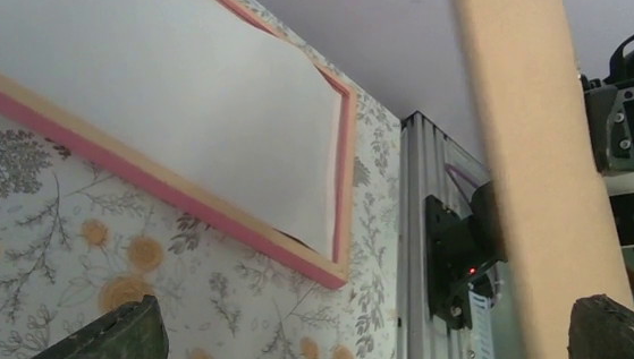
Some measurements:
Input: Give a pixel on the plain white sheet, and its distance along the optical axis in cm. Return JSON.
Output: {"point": [134, 70], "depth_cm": 48.9}
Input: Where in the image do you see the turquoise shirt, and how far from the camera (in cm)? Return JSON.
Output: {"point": null, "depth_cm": null}
